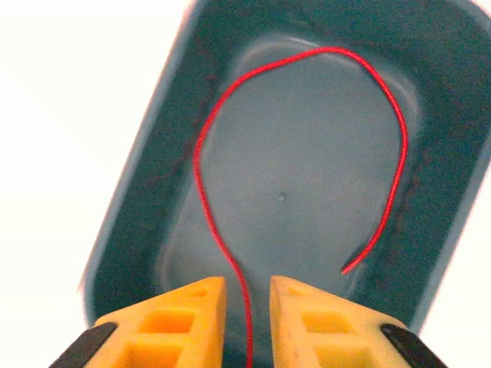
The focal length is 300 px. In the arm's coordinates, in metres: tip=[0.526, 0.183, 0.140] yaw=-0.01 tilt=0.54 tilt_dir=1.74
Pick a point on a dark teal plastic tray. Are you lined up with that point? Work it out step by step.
Dark teal plastic tray: pixel (301, 155)
Where the gripper would land: (265, 243)
Error right in the image ≈ 0.025 m
Error up in the image ≈ 0.061 m
Image right, in the arm's axes = (cos(yaw), sin(yaw)) = (cos(-0.01), sin(-0.01)) = (1.000, -0.010)
Image up, in the arm's axes = (-sin(yaw), cos(yaw)) = (0.010, 1.000)
Move = error right · image right + error up · image up = 0.025 · (1.000, -0.010) + 0.061 · (0.010, 1.000) = (0.026, 0.061) m
Goal = tip + move = (0.526, 0.183) + (0.026, 0.061) = (0.552, 0.244) m
Length of the move = √(0.026² + 0.061²) = 0.066 m
Lined up (within 0.02 m)? 0.066 ≥ 0.02, so no
